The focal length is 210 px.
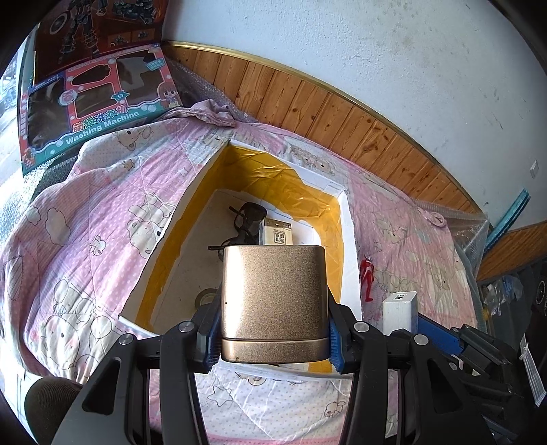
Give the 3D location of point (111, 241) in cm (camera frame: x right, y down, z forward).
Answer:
(-25.7, 1.5, 26.1)

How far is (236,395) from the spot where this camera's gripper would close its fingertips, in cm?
19.7

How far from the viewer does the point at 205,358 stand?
0.066 meters

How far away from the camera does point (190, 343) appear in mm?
70

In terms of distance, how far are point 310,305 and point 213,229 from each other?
0.950 feet

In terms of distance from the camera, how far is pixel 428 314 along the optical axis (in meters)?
0.413

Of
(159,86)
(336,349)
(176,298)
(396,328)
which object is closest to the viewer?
(336,349)

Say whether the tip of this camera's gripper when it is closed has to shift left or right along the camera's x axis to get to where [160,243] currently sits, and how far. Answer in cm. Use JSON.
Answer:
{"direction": "left", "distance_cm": 11.2}

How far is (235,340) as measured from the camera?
3.02 inches

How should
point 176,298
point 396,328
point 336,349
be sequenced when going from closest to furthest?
point 336,349
point 396,328
point 176,298

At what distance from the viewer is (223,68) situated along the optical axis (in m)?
0.520

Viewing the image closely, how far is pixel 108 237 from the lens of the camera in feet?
0.860

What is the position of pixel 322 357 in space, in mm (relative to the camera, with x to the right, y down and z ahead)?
(21, 54, 77)

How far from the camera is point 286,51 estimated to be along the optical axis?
465mm

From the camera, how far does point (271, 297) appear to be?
8.3cm

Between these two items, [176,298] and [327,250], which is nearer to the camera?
[176,298]

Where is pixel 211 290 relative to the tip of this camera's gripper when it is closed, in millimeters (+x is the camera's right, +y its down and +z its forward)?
(-87, 46, 147)

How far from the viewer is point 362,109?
0.562 metres

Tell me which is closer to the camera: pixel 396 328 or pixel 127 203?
pixel 396 328

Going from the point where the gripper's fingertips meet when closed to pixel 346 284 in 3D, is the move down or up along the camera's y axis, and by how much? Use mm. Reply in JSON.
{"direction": "down", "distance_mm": 33}

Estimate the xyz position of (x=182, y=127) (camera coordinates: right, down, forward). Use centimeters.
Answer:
(-24.8, -28.3, 48.3)

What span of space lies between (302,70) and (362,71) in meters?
0.193

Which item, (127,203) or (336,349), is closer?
(336,349)

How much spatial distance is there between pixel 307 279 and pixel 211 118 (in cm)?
58.2

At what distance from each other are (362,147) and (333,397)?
74.0 cm

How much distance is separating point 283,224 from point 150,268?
0.245 m

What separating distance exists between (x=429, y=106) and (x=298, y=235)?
665 mm
